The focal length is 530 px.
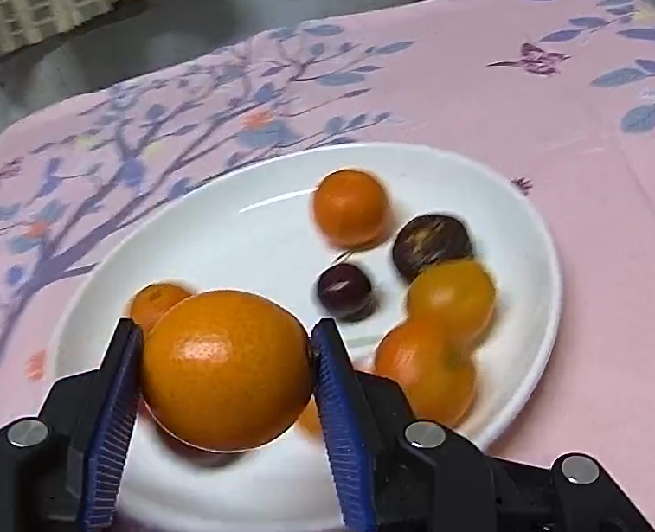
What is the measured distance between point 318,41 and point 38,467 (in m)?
0.594

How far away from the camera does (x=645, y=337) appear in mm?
205

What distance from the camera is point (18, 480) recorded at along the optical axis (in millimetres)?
63

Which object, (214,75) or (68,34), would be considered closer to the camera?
(214,75)

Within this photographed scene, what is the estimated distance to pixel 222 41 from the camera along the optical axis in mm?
1072

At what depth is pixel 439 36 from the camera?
522 millimetres

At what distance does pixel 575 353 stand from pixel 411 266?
90 mm

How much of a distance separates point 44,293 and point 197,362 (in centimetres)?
31.0

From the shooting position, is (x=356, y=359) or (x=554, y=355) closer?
(x=554, y=355)

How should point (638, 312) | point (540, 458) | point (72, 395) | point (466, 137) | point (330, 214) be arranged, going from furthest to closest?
1. point (466, 137)
2. point (330, 214)
3. point (638, 312)
4. point (540, 458)
5. point (72, 395)

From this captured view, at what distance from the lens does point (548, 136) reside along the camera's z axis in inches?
13.30

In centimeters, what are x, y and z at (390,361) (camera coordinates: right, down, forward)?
(2.4, 3.5, 19.6)

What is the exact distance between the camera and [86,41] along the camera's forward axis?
1067mm

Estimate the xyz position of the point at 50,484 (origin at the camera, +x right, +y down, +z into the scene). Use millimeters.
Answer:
(-40, 35, 68)

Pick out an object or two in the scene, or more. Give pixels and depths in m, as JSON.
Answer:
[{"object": "glossy orange", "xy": [226, 368], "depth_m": 0.103}, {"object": "round white plate", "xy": [529, 233], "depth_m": 0.241}]

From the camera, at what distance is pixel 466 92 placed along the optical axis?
1.383 ft

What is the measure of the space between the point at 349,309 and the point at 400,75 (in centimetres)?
30.2

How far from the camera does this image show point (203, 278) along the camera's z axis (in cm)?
31.9
